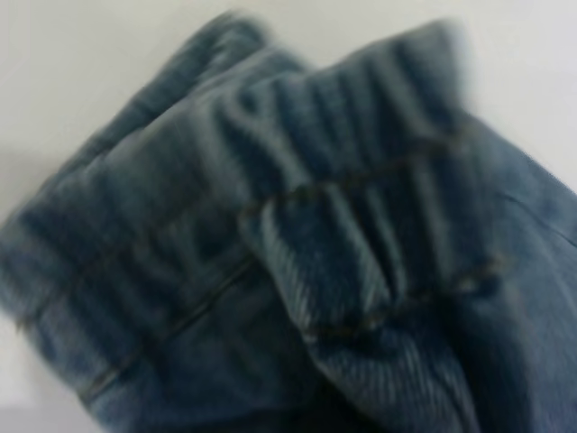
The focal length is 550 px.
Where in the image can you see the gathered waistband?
[297, 234]

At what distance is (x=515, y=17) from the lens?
25.7 centimetres
